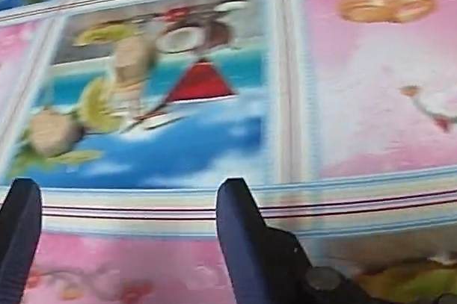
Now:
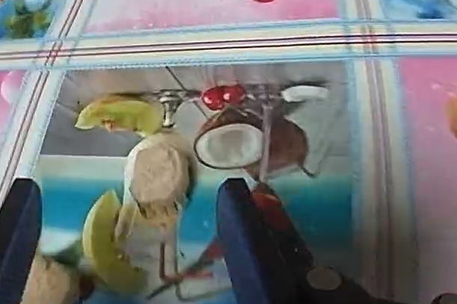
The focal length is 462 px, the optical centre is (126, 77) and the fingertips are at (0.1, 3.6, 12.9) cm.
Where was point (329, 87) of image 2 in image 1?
[249, 0]
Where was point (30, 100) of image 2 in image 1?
[43, 37]
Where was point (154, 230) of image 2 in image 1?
[128, 93]
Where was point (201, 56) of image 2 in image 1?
out of view
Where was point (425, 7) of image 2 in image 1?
out of view
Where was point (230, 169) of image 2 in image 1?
[180, 52]
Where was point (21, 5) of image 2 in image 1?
out of view
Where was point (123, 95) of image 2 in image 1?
[109, 23]
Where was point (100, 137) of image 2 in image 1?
[92, 49]
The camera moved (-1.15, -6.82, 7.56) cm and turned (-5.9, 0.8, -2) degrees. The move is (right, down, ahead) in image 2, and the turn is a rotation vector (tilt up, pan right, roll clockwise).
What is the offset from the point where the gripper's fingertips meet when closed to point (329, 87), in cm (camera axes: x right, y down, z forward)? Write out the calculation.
Same point in image 1: (249, 0)
Lens distortion: large, but it mostly cancels out here
With the camera's turn undone = (249, 0) rotated by (5.9, -0.8, 2) degrees = (248, -45)
Parallax in y = -45 − 87 = -132 px
Pixels from centre = -45 − 77 = -122 px
Depth = (focal length × move down − pixels from centre × move ahead) / parallax = (462 × (-6.82) − (-122) × 7.56) / (-132) = (-3150.84 − (-922.32)) / (-132) = -2228.52 / (-132) = 16.9 cm
Right of the camera ≈ 8.0 cm
Down from the camera ≈ 0.4 cm
Offset = (right, down, depth) − fingertips = (8.0, 0.4, 16.9) − (0.1, 3.6, 12.9) = (7.9, -3.2, 4.0) cm
Would closing now pinch that exact spot? no
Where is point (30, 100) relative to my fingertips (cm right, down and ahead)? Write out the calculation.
Same point in image 1: (43, 37)
Lens distortion: small
With the camera's turn undone = (43, 37) rotated by (5.9, -0.8, 2) degrees = (37, -15)
Parallax in y = -15 − 100 = -115 px
Pixels from centre = -15 − 77 = -92 px
Depth = (focal length × move down − pixels from centre × move ahead) / parallax = (462 × (-6.82) − (-92) × 7.56) / (-115) = (-3150.84 − (-695.52)) / (-115) = -2455.32 / (-115) = 21.4 cm
Right of the camera = (x − centre x) × depth / focal length = (30 − 126) × 21.4 / 462 = -4.4 cm
Down from the camera = (y − centre y) × depth / focal length = (100 − 77) × 21.4 / 462 = 1.1 cm
Offset = (right, down, depth) − fingertips = (-4.4, 1.1, 21.4) − (0.1, 3.6, 12.9) = (-4.5, -2.5, 8.5) cm
Would closing now pinch that exact spot? no
